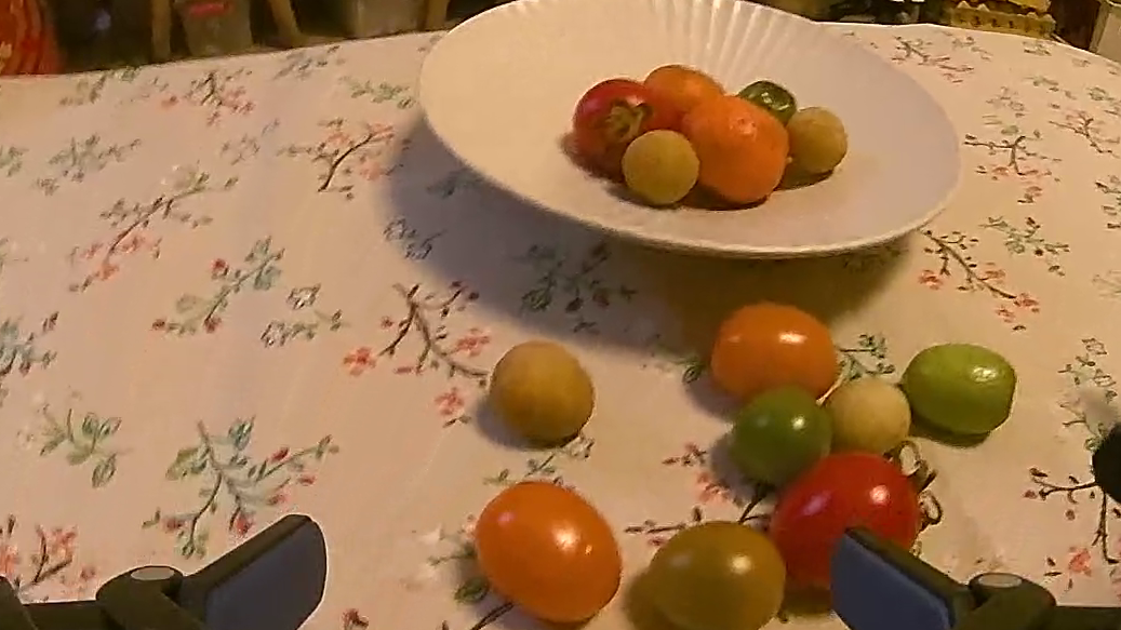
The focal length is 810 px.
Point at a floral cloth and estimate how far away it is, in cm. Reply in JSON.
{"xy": [167, 309], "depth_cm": 25.2}
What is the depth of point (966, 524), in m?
0.206
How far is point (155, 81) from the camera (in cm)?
37.0
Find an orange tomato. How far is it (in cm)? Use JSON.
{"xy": [773, 343], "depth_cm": 22.4}
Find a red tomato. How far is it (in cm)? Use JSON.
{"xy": [839, 494], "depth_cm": 18.0}
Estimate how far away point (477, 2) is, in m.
1.235
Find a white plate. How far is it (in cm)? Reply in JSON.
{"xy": [503, 84], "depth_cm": 31.5}
